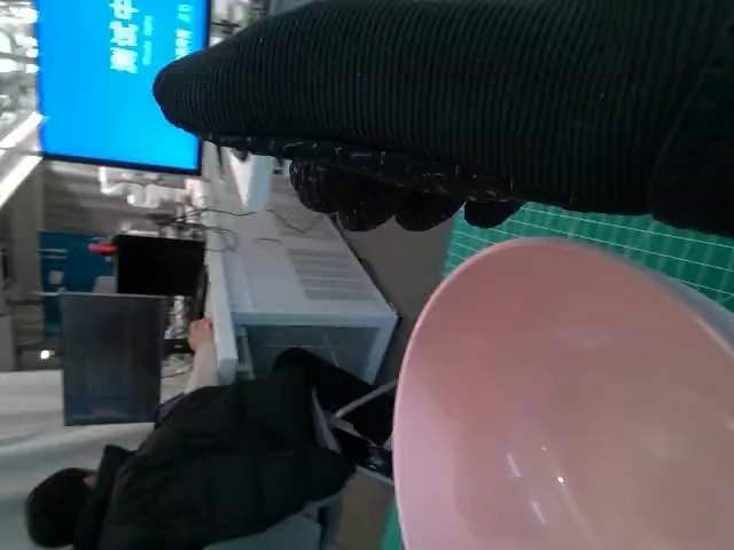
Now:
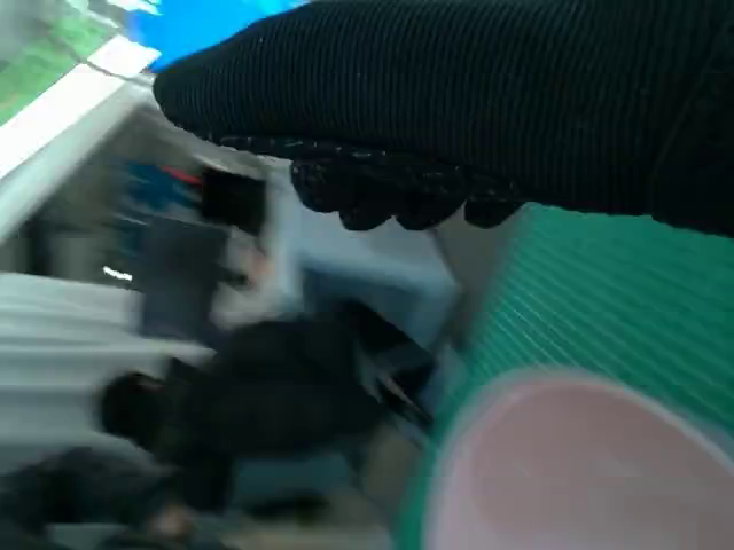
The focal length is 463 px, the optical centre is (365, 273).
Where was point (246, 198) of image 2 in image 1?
[175, 263]
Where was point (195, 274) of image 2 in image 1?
[125, 349]
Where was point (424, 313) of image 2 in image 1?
[369, 347]
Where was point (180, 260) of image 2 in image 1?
[107, 337]
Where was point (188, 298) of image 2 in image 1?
[121, 375]
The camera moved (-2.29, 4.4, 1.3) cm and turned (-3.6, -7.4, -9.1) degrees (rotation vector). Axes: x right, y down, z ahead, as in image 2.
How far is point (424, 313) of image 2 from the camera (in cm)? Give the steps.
In image 1: (369, 347)
Lens distortion: small
With the camera's turn undone = (369, 347) rotated by (3.6, 7.4, 9.1) degrees = (419, 322)
Shift in y = 322 − 313 = 9 px, too small to triangulate
Estimated depth ≈ 192.6 cm
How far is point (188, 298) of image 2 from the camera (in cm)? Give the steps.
In image 1: (121, 375)
Lens distortion: small
With the camera's turn undone = (121, 375) rotated by (3.6, 7.4, 9.1) degrees = (185, 307)
Shift in y = 307 − 298 = 9 px, too small to triangulate
Estimated depth ≈ 193.7 cm
